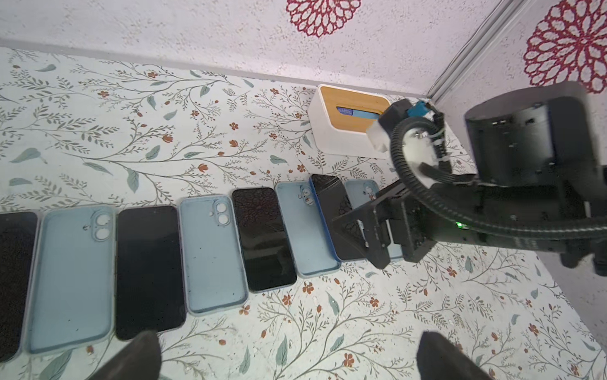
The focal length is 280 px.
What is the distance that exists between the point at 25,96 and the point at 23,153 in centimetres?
10.3

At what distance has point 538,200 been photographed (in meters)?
0.202

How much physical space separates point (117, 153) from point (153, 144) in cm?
5.0

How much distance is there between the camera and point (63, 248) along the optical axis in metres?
0.308

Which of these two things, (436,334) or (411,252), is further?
(411,252)

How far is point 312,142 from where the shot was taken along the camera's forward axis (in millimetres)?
546

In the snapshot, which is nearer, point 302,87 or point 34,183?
point 34,183

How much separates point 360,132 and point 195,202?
308 millimetres

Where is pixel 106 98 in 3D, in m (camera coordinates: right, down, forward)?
(-0.317, -0.138, 0.436)

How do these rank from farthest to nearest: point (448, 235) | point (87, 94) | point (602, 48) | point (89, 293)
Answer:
point (602, 48), point (87, 94), point (89, 293), point (448, 235)

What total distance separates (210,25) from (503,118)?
0.512 metres

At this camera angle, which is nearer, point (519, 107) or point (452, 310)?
point (519, 107)

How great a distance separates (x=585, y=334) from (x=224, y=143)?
0.727 metres

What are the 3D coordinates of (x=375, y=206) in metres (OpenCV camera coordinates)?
(0.071, 0.015, 0.279)

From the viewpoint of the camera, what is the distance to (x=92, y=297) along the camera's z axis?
29.4 centimetres

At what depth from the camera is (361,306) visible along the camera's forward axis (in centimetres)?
39.9

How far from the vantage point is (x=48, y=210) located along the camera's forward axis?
1.062ft

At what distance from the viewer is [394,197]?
27.9 centimetres

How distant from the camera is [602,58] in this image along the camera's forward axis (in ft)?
1.862

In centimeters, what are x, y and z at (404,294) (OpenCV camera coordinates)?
(15.4, 15.1, 43.4)

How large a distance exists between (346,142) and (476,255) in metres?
0.316

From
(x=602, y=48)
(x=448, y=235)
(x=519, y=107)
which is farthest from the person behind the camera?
(x=602, y=48)

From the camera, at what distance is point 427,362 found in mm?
98
